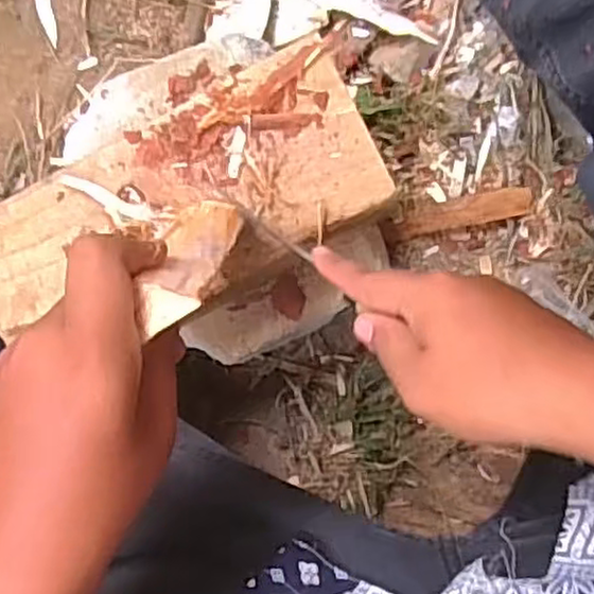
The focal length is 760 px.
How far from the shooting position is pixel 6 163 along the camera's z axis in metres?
0.624

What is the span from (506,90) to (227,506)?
37.5cm

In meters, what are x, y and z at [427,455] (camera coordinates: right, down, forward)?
(0.101, 0.122, 0.578)

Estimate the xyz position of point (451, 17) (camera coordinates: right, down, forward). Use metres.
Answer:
(0.120, -0.218, 0.587)

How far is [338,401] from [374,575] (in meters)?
0.212

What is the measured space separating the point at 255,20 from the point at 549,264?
300 millimetres

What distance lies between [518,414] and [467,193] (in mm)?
323

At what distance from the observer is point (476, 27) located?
1.934 ft

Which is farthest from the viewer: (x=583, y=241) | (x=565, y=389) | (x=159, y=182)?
(x=583, y=241)

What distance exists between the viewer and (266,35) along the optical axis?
1.954 feet

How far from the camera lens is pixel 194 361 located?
0.614 metres

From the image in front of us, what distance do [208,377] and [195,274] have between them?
28.2 cm

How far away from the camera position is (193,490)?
44.1 centimetres

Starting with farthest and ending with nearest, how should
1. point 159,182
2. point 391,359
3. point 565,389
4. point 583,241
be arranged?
1. point 583,241
2. point 159,182
3. point 391,359
4. point 565,389

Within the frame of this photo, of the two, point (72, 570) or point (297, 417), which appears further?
point (297, 417)

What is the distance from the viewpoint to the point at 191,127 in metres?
0.477

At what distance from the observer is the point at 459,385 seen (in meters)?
0.320

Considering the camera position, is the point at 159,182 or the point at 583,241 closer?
the point at 159,182

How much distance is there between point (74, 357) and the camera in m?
0.301

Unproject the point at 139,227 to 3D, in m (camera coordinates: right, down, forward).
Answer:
(-0.097, -0.043, 0.472)

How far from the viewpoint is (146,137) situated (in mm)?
485

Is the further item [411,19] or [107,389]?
[411,19]

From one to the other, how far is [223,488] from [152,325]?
0.546 feet
